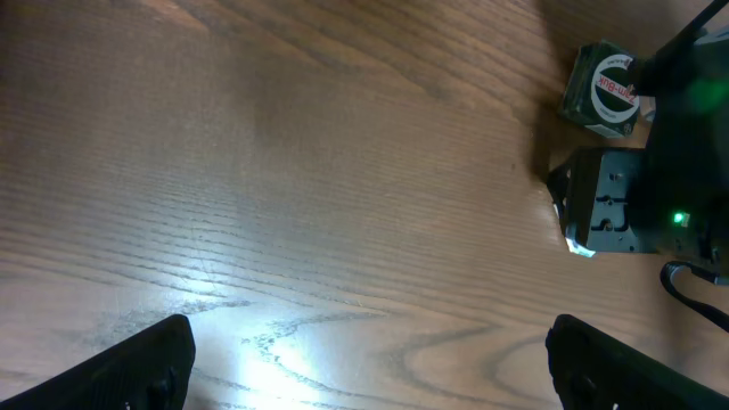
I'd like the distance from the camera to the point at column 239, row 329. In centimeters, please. 27.8 centimeters, roughly.
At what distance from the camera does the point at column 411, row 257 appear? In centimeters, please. Roughly 30.8 centimeters.
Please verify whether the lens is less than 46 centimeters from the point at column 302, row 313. yes
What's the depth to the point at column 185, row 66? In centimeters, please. Estimated at 24.5 centimeters.
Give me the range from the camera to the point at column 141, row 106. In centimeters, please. About 24.1 centimeters.
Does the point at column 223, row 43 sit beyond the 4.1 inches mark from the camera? yes
